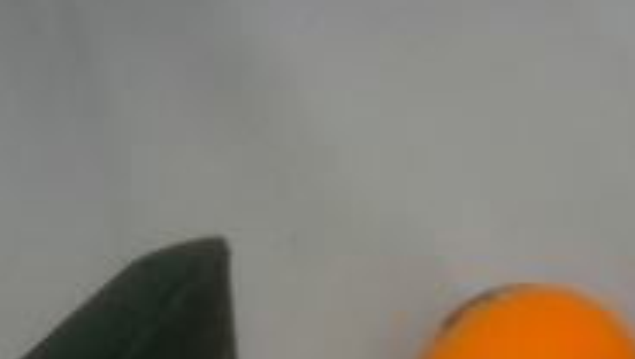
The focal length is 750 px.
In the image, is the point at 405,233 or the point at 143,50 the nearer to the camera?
the point at 405,233

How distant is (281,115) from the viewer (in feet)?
0.648

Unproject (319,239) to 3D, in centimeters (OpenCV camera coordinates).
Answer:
(0.1, 1.4, 17.4)

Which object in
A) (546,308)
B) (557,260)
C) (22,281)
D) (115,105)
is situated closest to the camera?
(546,308)

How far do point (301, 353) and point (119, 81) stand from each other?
0.320 ft

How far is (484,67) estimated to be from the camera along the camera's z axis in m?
0.196

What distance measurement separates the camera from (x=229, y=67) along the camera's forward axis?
21.1 centimetres

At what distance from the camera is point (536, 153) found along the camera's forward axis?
0.176 metres

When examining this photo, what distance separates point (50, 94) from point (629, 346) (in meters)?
0.166

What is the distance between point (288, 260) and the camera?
0.172 metres

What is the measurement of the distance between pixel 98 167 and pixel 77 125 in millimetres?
16

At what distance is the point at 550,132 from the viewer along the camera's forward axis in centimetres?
17.9

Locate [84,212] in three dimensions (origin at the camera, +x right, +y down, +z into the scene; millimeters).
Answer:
(-54, 8, 190)

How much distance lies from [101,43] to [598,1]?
0.139 metres

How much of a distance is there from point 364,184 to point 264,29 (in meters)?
0.062

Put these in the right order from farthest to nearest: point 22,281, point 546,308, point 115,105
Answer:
point 115,105 > point 22,281 > point 546,308

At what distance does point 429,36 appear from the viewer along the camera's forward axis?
0.206 metres

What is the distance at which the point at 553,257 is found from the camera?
160 mm

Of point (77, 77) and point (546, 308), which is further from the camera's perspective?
point (77, 77)

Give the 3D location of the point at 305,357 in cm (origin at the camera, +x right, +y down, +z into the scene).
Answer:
(-0.2, 3.7, 15.7)

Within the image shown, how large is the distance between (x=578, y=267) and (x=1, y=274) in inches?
5.11

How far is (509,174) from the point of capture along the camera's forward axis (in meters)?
0.175

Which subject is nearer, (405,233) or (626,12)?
(405,233)
